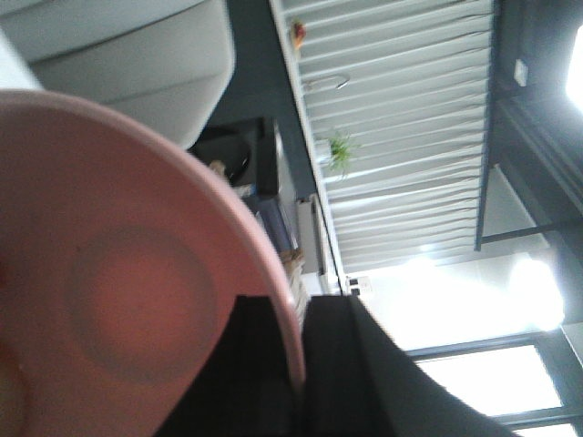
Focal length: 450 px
1. How far away from the viewer does point column 60, row 358 sit in centimetres? Answer in a sentence.
It's roughly 17 centimeters from the lens.
2. Let me know the depth of point column 49, row 75. (Unit: centimetres) Tell me briefly.
98 centimeters, roughly.
3. Point column 282, row 341 and point column 206, row 56: which one is nearer to the camera? Tell me briefly.
Point column 282, row 341.
4. How far does the camera sit from point column 127, row 346 in centimetres? Answer in a sentence.
Its depth is about 17 centimeters.
5. How far from point column 29, row 394 is point column 127, row 346 in centimetres? Answer in a sentence.
My estimate is 4 centimeters.
6. Please estimate how far point column 282, row 341 lies from point column 49, row 75. (Unit: centimetres) Tell me briefly.
About 107 centimeters.
7. If you measured straight from point column 98, row 390 to point column 206, row 56 with a ruler, what would you get in centimetres? Tell me briefly.
Approximately 102 centimeters.
8. What's the z-distance of point column 98, row 390 from the camera in centimetres? Tell me briefly.
Approximately 17 centimeters.
